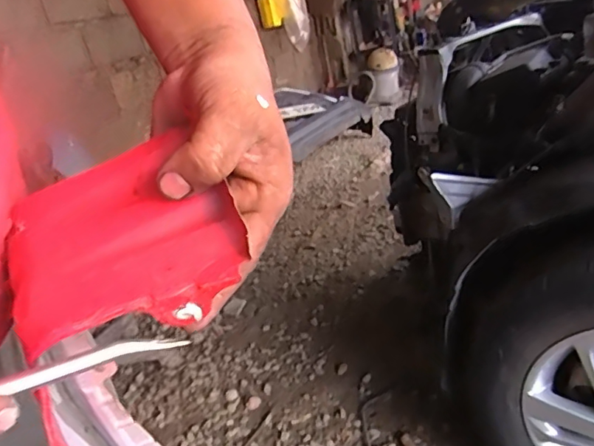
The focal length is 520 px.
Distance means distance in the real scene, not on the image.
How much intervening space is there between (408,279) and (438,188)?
54.8 centimetres

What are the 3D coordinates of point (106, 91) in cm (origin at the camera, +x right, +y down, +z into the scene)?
(-86.2, -60.5, 249.8)

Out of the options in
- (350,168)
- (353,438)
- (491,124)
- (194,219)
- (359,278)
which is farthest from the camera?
(350,168)

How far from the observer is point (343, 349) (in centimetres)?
154.4

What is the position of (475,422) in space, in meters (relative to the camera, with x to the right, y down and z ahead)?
(0.347, 0.387, 0.979)

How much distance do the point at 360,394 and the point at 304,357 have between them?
0.235 m

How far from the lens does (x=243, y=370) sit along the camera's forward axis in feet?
5.150

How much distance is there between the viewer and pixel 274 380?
4.935 feet

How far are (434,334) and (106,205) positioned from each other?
1.117 metres

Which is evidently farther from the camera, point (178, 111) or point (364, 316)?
point (364, 316)

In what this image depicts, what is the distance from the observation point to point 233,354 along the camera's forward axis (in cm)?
164.0

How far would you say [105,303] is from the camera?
270mm

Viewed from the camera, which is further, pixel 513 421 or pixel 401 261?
pixel 401 261

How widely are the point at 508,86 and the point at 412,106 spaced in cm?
26.5

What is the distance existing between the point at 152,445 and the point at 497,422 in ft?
2.288

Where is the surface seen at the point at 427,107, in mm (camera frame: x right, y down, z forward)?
(312, -275, 1211)

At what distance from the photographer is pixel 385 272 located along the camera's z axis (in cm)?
191.0

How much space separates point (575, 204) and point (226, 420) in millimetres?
1056

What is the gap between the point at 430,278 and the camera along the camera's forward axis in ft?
4.380

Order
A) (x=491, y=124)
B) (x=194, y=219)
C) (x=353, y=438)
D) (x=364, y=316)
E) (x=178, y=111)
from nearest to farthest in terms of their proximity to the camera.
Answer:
(x=194, y=219) → (x=178, y=111) → (x=491, y=124) → (x=353, y=438) → (x=364, y=316)

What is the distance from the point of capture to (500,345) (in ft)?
2.873

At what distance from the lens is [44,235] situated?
0.982 feet

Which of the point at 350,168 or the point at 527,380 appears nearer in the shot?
the point at 527,380
